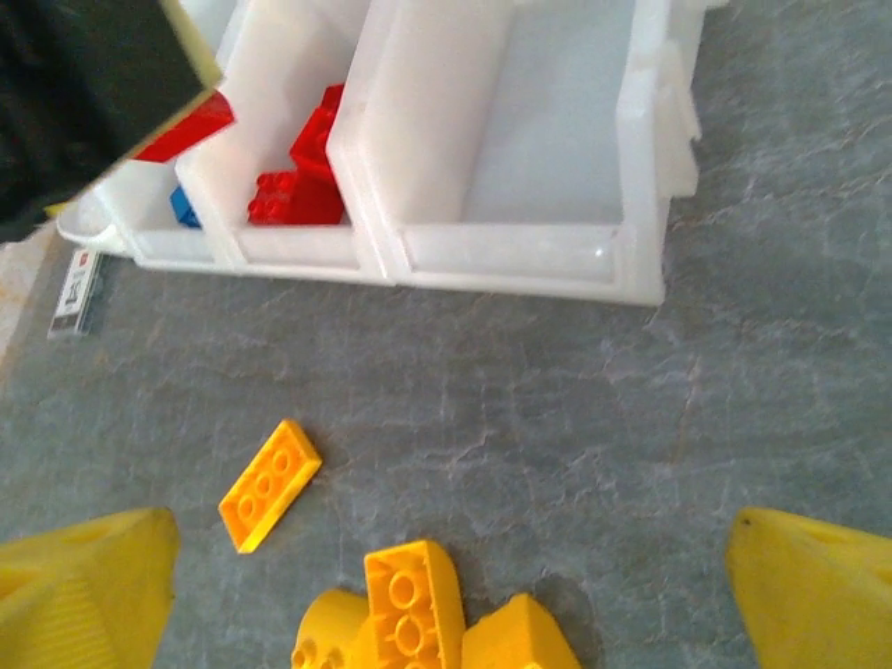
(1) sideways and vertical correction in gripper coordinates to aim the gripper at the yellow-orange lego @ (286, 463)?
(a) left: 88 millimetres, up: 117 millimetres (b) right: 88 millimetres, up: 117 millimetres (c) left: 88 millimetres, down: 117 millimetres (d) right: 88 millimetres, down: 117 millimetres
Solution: c
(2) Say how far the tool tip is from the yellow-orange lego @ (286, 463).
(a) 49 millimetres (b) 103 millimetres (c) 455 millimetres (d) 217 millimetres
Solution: d
